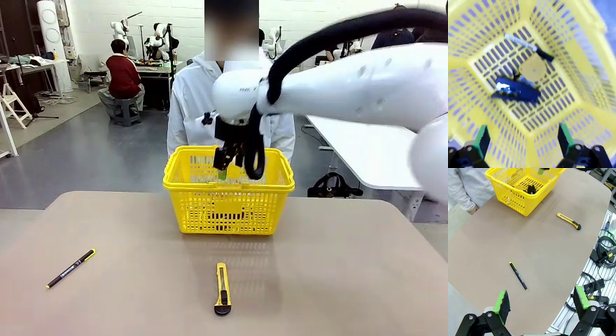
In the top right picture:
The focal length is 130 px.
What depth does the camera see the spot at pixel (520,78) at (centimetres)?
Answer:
27 centimetres
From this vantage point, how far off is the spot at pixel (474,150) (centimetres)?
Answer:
9 centimetres
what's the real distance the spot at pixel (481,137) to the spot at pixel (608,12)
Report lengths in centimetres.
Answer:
39 centimetres
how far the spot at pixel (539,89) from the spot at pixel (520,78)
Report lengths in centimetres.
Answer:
5 centimetres
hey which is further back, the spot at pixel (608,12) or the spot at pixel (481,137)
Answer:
the spot at pixel (608,12)
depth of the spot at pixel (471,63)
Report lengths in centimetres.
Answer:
26 centimetres
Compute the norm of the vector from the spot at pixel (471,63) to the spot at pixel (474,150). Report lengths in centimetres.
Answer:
22 centimetres
